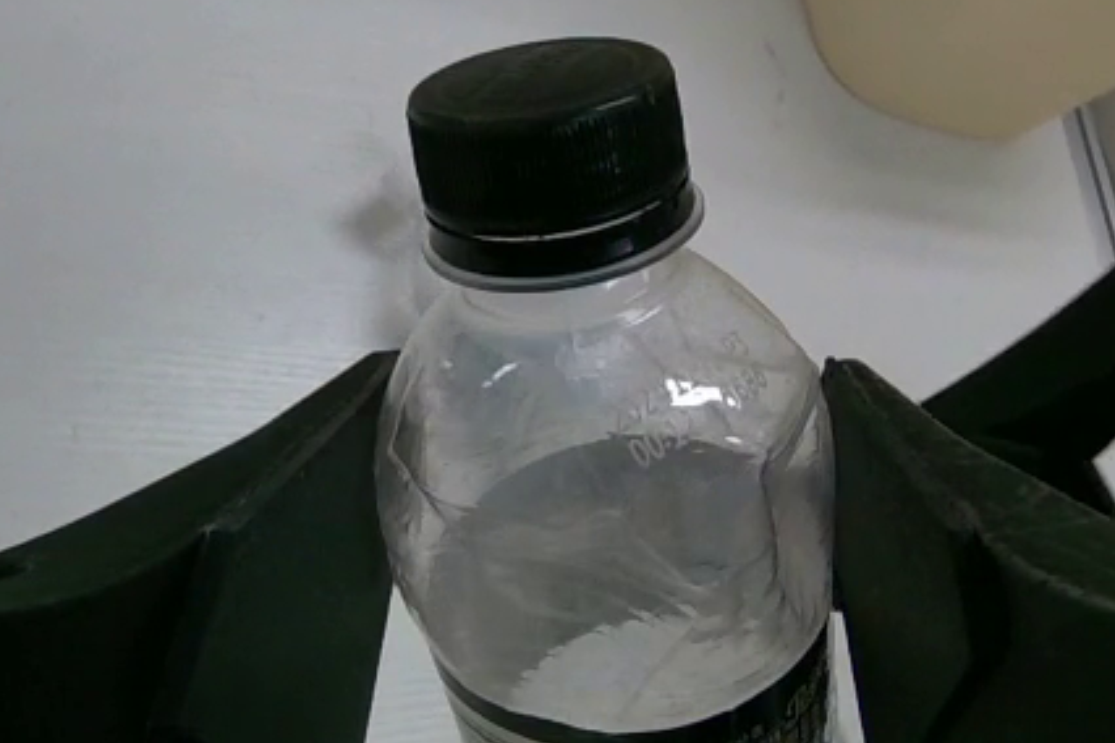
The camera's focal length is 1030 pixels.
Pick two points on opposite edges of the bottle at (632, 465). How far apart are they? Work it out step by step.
True size ~ 5.7 cm
Edges: (376, 490), (827, 447)
Apparent size = sqrt((827 - 376)**2 + (490 - 447)**2) = 453 px
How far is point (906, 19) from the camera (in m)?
0.59
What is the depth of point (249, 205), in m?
0.43
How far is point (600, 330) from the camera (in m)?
0.11
